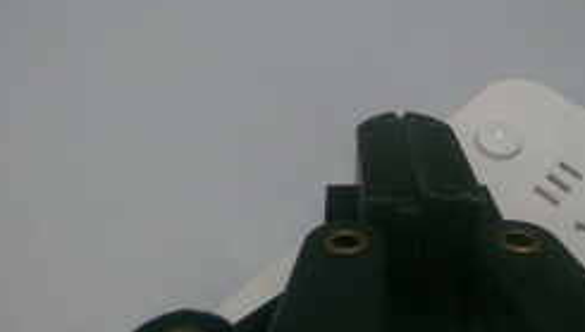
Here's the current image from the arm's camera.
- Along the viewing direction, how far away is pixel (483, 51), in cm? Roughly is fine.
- Depth: 22 cm.
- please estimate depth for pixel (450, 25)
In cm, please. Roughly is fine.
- It's about 24 cm away.
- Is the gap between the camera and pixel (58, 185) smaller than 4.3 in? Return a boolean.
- false
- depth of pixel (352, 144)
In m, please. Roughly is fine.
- It's roughly 0.20 m from the lens.
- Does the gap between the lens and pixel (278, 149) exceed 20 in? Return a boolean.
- false
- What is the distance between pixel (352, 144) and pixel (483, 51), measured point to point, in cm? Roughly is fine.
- 8 cm
